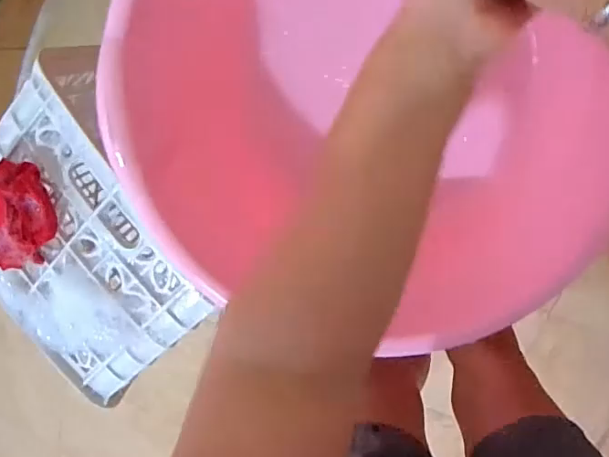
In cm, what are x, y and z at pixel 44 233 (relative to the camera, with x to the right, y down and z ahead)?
(-28.6, 1.2, 56.2)

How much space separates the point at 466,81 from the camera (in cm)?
26.5

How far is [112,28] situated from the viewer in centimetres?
36.9

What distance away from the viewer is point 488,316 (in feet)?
1.368

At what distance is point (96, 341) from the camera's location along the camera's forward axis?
0.624 metres

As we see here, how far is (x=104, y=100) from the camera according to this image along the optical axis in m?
0.376

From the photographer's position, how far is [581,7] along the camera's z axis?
9.07 inches

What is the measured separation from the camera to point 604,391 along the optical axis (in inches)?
44.70

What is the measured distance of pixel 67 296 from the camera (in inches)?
24.10

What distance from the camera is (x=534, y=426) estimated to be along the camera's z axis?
0.543 m

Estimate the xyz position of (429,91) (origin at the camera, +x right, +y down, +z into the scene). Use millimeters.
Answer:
(59, -65, 257)
